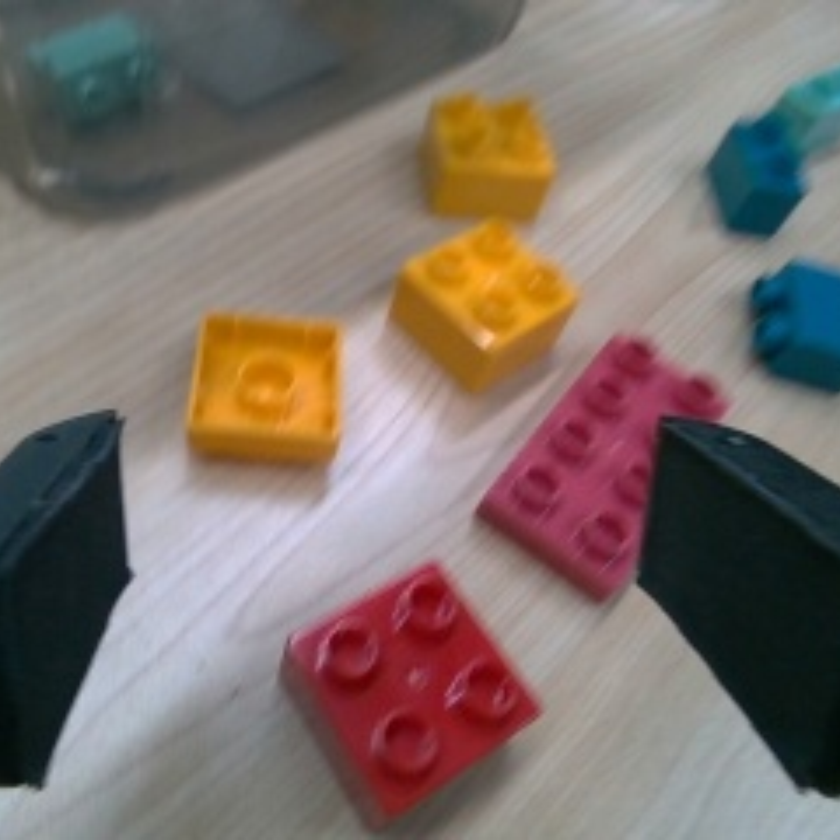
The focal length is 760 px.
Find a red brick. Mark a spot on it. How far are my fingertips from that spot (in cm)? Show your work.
Where the fingertips would meet: pixel (383, 470), depth ~ 11.4 cm
Red brick: pixel (411, 687), depth ~ 12.4 cm
Ahead = object depth - fingertip depth = 12.4 - 11.4 = 1.0 cm
Right of the fingertips ~ 0.6 cm
Down from the fingertips ~ 3.6 cm
Straight-line distance = sqrt(ahead**2 + right**2 + down**2) = sqrt(1.0**2 + 0.6**2 + 3.6**2) = 3.8 cm
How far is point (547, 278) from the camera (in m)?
0.181
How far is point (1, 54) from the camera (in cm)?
15.7
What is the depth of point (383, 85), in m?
0.249
